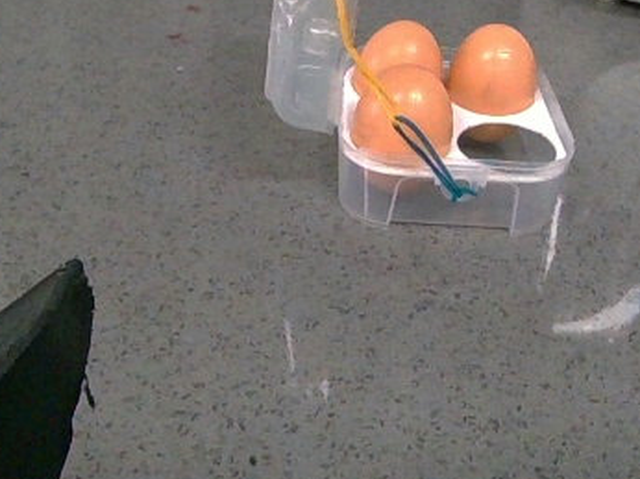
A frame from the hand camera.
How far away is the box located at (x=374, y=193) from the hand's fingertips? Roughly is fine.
8 in.

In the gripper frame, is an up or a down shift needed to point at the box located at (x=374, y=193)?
Down.

